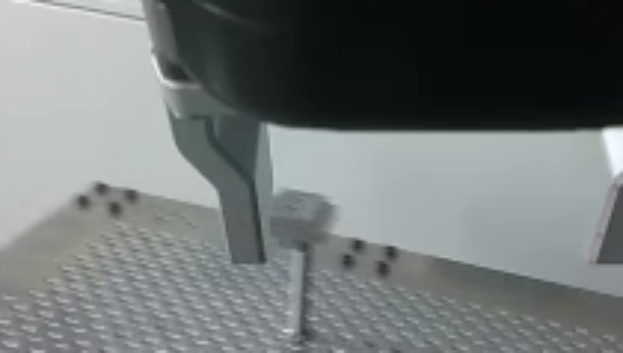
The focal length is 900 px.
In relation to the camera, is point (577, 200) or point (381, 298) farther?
point (577, 200)

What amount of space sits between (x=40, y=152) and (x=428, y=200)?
1.997 ft

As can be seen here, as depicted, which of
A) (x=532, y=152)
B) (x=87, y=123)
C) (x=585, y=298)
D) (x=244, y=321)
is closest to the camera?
(x=244, y=321)

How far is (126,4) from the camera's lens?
1267mm

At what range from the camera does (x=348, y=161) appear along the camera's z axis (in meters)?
1.26

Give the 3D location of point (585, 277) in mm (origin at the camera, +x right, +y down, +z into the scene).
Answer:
(371, 136, 1199)

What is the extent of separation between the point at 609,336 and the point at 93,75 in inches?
35.22

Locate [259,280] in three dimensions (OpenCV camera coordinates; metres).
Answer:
(-0.040, 0.080, 0.698)

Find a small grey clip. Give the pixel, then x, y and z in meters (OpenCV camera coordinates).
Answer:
[304, 215], at (-0.004, 0.024, 0.549)

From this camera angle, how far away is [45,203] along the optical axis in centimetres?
145.2

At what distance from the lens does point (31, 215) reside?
1.47 metres

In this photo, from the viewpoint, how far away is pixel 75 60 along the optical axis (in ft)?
4.34

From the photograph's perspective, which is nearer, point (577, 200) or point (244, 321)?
point (244, 321)

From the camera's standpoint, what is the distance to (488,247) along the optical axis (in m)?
1.24

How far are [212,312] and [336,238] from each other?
0.505 ft

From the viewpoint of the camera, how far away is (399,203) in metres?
1.26

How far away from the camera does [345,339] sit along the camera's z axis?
0.63 m

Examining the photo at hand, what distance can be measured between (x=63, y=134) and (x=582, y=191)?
0.77m

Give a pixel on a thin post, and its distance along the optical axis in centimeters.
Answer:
[298,289], 61.3 centimeters
